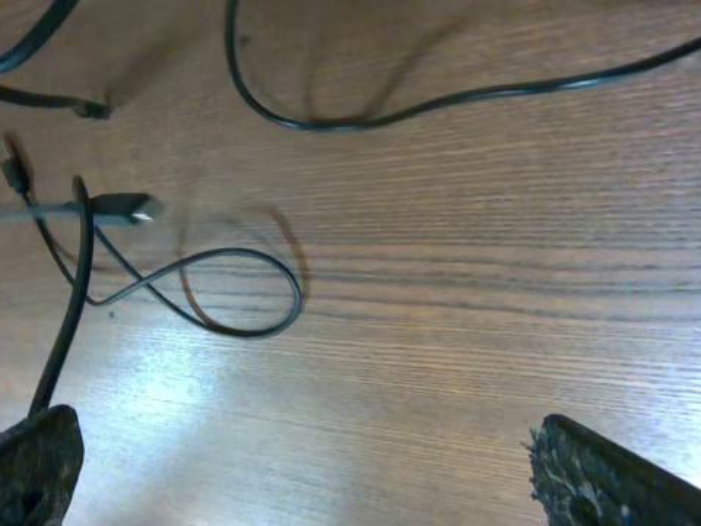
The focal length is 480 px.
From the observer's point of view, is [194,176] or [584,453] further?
[194,176]

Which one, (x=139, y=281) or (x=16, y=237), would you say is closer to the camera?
(x=139, y=281)

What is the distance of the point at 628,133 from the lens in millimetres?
167

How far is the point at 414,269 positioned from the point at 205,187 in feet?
0.371

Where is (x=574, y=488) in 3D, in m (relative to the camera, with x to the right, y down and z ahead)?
(0.039, 0.039, 0.085)

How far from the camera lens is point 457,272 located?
20.4 cm

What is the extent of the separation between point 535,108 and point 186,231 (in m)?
0.177

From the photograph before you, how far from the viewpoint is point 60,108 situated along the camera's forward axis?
25.7cm

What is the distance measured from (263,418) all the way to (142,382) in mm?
93

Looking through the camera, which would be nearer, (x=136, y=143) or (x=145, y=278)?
(x=136, y=143)

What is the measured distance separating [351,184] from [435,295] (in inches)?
2.40

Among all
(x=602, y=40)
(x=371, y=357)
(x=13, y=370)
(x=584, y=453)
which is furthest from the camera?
(x=13, y=370)

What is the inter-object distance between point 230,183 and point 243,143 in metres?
0.021

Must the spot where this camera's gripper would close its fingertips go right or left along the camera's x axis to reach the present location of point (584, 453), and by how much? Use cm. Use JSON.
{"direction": "right", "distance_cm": 4.7}

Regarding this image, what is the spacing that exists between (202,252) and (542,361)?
173mm

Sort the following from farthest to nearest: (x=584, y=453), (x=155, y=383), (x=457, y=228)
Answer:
(x=155, y=383) > (x=457, y=228) > (x=584, y=453)

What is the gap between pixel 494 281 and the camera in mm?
200

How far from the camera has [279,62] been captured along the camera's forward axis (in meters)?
0.203

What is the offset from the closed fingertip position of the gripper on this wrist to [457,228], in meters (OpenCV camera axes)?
(0.051, -0.049, 0.104)

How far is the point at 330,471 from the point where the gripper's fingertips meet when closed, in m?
0.191

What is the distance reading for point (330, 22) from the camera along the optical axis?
19.0cm

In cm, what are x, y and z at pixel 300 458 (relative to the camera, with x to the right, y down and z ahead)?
(-2.9, 11.3, 27.2)

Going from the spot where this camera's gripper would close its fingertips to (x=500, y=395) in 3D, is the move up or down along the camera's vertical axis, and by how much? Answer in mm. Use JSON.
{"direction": "down", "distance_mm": 24}

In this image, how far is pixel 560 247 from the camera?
18.7 centimetres

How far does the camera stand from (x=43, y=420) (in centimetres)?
7.9

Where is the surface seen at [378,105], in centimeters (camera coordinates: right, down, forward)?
(1.1, -6.4, 19.4)

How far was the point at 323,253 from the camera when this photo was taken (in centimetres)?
22.4
